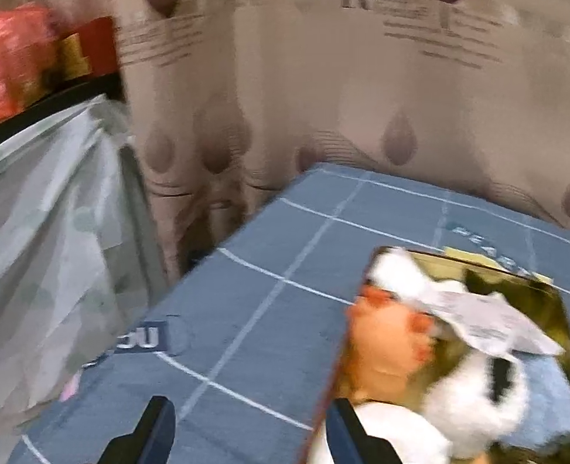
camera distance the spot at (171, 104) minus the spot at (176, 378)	12 in
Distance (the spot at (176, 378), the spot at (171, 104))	18 in
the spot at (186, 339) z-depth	11 in
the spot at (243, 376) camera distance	10 in
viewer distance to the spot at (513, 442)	6 in
